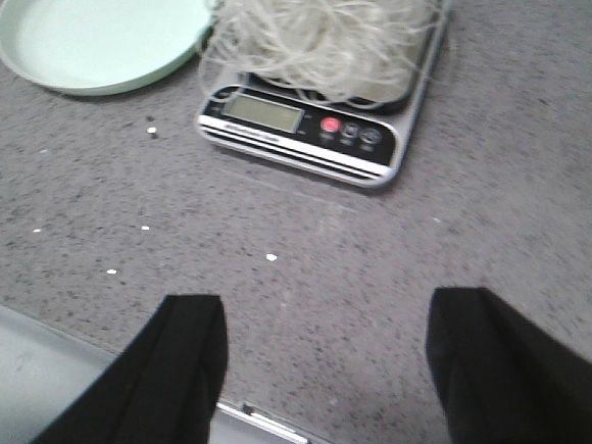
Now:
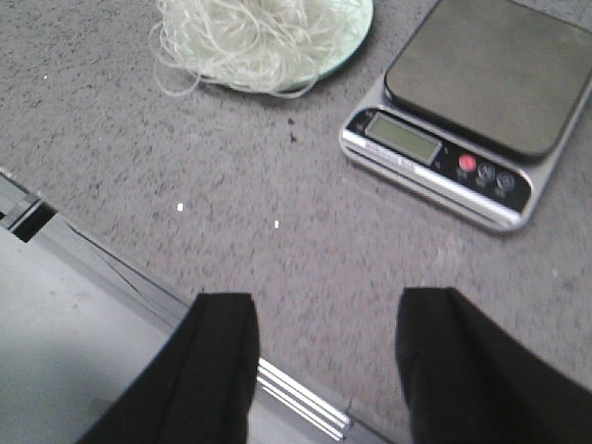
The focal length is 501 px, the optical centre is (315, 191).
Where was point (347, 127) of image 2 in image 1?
[203, 111]
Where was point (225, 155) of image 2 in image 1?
[81, 166]
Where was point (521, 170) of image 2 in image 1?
[383, 122]
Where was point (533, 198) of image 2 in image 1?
[400, 147]
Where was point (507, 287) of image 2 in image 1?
[391, 242]
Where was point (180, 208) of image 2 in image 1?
[36, 232]
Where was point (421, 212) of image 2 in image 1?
[296, 185]
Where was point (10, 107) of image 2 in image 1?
out of view
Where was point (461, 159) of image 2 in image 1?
[324, 122]
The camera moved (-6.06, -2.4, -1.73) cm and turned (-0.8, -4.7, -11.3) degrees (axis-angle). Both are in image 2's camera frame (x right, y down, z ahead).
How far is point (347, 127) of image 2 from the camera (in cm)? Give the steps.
Match in image 1: (203, 111)
Lens distortion: small
Corrected for the turn = (203, 111) rotated by (0.8, 4.7, 11.3) degrees = (263, 89)
Parallax in x = 263 - 347 = -84 px
Pixels from centre = 263 - 315 = -52 px
Depth = (focal length * move right - pixels from centre * move ahead) / parallax = (501 * (-6.06) - (-52) * (-1.73)) / (-84) = (-3036.06 - 89.96) / (-84) = -3126.02 / (-84) = 37.2 cm
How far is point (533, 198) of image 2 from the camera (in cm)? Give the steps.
Match in image 1: (400, 147)
Lens distortion: small
Corrected for the turn = (400, 147) rotated by (0.8, 4.7, 11.3) degrees = (451, 161)
Parallax in x = 451 - 533 = -82 px
Pixels from centre = 451 - 315 = 136 px
Depth = (focal length * move right - pixels from centre * move ahead) / parallax = (501 * (-6.06) - 136 * (-1.73)) / (-82) = (-3036.06 - (-235.28)) / (-82) = -2800.78 / (-82) = 34.2 cm
